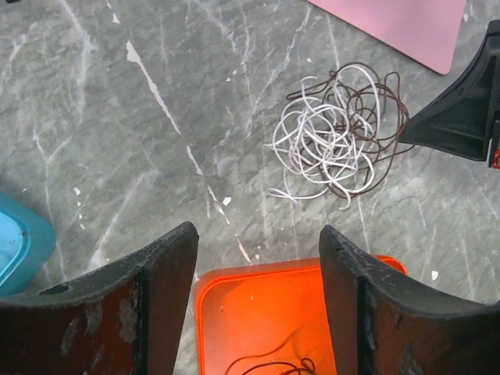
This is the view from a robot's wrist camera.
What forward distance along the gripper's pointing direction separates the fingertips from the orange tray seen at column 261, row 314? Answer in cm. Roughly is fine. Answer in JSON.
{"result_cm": 3}
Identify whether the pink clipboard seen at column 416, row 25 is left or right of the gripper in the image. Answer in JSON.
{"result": "right"}
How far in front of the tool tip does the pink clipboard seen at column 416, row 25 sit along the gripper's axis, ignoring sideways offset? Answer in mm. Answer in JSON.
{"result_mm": 337}
